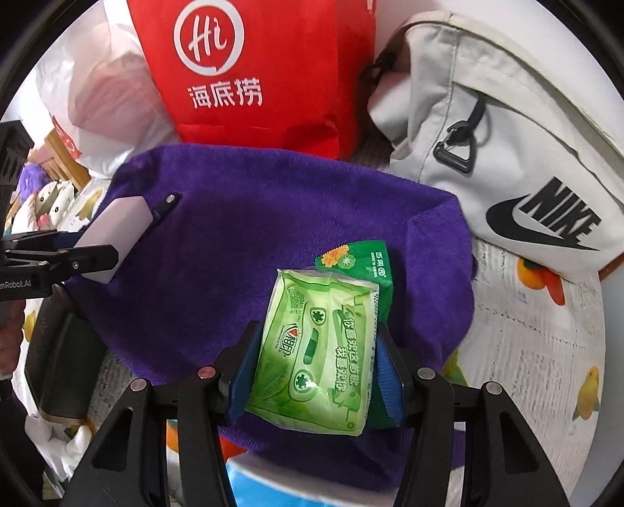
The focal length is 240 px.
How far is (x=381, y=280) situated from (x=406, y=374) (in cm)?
8.3

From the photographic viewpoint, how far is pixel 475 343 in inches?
5.81

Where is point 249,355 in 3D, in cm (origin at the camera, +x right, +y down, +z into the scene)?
(-2.6, 3.4, 8.3)

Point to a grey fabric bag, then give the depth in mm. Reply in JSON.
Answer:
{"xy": [507, 148], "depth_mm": 114}

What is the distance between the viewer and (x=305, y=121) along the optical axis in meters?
0.176

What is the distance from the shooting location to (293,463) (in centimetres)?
8.9

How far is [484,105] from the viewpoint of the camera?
0.352 ft

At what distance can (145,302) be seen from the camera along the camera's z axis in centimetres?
16.8

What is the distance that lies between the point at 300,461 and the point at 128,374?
162 mm

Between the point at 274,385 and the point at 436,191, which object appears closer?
the point at 274,385

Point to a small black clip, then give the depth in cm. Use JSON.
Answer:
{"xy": [168, 203], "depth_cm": 21.7}

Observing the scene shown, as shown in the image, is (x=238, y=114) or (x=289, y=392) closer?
(x=289, y=392)

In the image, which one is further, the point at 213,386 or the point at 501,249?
the point at 501,249

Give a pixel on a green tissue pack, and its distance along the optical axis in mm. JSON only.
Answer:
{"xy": [316, 351], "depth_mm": 94}

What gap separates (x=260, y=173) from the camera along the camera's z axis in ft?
0.679

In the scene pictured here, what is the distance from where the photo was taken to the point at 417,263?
15.4cm

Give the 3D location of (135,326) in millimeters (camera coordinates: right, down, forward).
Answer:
(-153, 52, 154)

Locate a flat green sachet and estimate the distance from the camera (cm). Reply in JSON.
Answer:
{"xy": [359, 265], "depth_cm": 15.8}

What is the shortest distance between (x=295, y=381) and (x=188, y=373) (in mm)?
104

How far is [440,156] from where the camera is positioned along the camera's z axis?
0.491 ft

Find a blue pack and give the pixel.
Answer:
(272, 484)

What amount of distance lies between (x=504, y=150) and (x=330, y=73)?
0.137 metres
